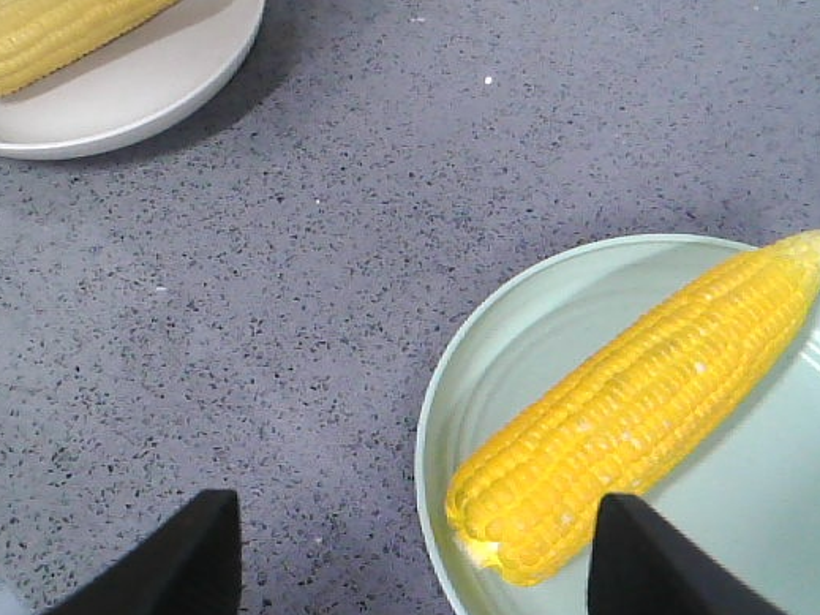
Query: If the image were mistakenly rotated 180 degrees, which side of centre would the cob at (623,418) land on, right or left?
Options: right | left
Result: left
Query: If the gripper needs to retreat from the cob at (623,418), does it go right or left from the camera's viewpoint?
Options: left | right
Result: left
